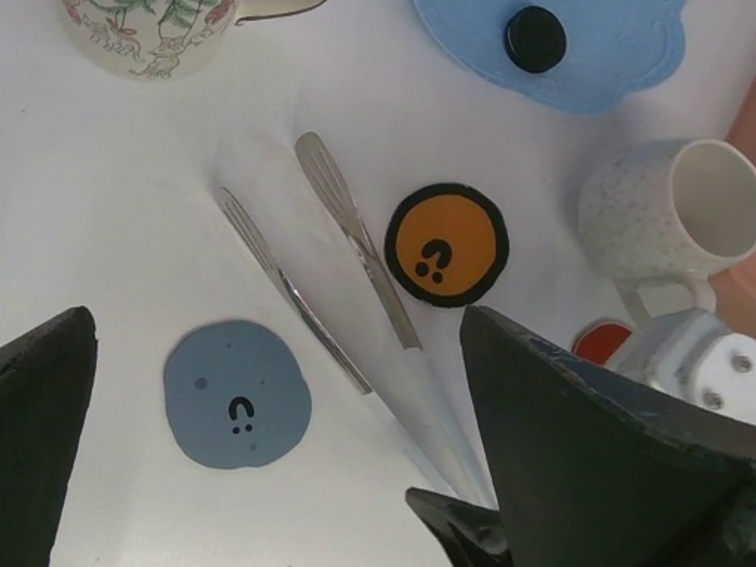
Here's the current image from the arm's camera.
Question: Compared with 6 inches, is the blue-grey coaster located at <236, 388> narrower?
Answer: Yes

Question: To bring the cream mug located at <704, 214> over to the blue-grey coaster located at <236, 388>, does the robot need to move it down or up in the image?
Answer: Down

Question: The blue-grey coaster located at <236, 388> is where the cream mug located at <704, 214> has to end up. Which way does it move, left or right?
Answer: Left

